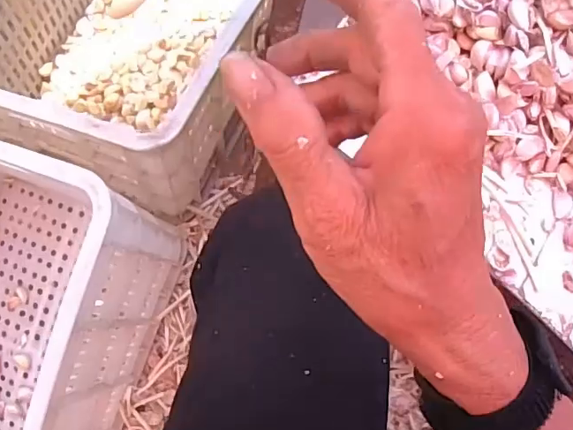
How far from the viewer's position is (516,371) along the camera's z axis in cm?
17.3

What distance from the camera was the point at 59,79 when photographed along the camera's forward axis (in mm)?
800

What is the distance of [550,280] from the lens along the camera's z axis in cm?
46.5

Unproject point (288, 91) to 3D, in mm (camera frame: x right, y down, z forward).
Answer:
(1, -37, 161)

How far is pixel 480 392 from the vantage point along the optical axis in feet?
0.56

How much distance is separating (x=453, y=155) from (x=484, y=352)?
67 millimetres

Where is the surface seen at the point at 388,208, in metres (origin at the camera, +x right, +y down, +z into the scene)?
(0.029, -0.002, 0.154)

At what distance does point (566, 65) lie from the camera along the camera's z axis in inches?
17.46

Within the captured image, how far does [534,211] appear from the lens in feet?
1.57

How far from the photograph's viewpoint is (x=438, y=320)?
161mm

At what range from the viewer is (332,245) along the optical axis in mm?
160

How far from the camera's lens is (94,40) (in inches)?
31.63

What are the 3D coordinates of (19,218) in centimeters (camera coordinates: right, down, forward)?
(-41.6, -0.9, 78.1)
